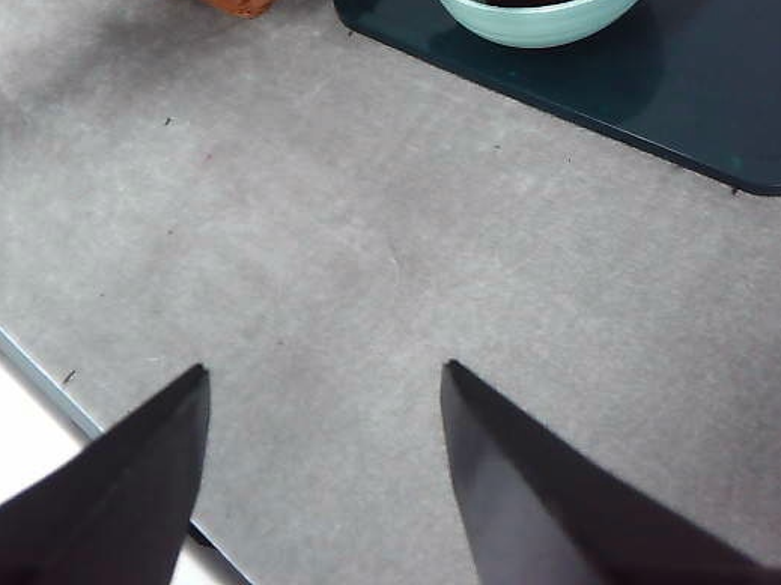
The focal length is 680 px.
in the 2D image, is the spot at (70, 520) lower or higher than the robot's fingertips Lower.
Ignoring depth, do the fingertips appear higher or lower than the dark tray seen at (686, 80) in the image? Lower.
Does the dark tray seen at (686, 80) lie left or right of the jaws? Right.
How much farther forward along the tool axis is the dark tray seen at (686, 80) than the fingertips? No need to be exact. 0.21m.
